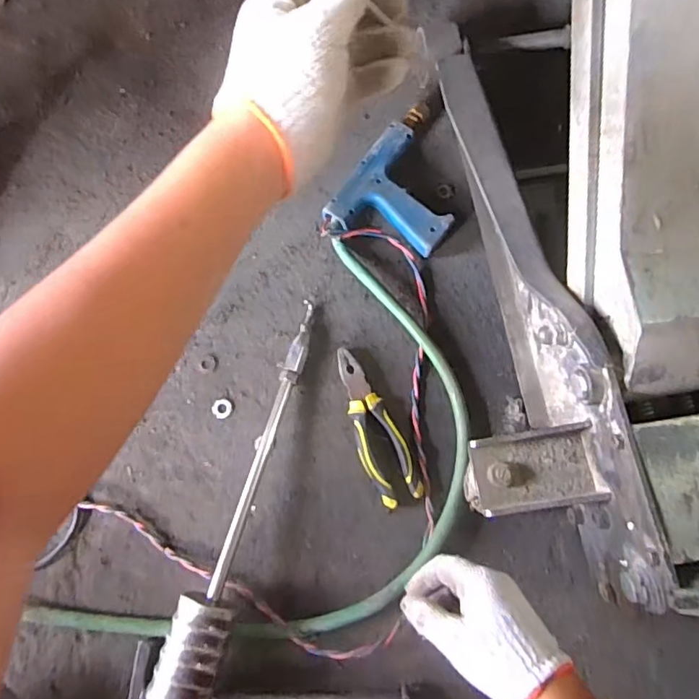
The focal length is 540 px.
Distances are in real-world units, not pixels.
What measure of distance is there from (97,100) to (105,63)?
2.58 inches

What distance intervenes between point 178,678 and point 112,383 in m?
0.420

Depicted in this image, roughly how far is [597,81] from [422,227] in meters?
0.271

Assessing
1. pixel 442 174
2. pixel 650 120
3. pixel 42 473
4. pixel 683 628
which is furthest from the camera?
pixel 442 174

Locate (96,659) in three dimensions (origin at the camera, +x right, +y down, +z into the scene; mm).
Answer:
(-288, 352, 621)

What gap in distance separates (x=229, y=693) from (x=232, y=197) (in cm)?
58.5

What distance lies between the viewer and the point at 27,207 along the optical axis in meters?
0.751

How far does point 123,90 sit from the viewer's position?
77.8 cm

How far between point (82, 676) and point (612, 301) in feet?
2.275

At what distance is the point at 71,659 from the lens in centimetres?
61.9

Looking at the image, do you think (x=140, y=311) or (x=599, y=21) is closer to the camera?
(x=140, y=311)

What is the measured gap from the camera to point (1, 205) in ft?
2.420

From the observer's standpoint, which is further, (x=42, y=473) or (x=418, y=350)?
(x=418, y=350)

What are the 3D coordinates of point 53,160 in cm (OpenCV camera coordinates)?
(-42.3, -27.1, 75.3)

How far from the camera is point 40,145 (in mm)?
747

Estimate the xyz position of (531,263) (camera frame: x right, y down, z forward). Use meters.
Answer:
(0.195, -0.093, 0.573)

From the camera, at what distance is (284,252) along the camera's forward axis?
0.719 metres

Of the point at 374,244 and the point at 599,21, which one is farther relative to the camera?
the point at 374,244

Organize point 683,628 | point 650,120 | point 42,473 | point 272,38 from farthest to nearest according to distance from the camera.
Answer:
point 683,628 > point 650,120 > point 272,38 > point 42,473

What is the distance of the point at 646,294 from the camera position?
1.524 feet

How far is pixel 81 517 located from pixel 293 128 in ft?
1.872

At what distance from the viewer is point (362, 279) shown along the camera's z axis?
70.6 cm

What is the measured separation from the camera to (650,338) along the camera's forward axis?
46.6 cm
